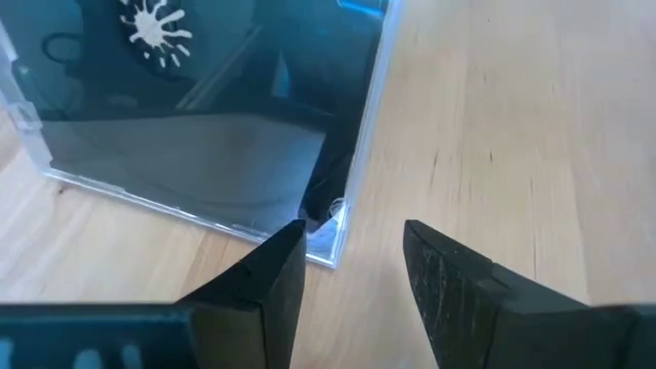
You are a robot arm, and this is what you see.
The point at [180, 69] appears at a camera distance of 9.1 cm.
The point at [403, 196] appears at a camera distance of 13.8 cm.
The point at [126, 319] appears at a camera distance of 3.4 cm.
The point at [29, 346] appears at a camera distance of 3.5 cm.
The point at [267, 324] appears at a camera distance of 6.2 cm.
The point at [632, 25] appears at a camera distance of 18.9 cm.
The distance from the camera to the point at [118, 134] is 11.2 cm.
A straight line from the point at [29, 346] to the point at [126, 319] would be 1.1 cm long.
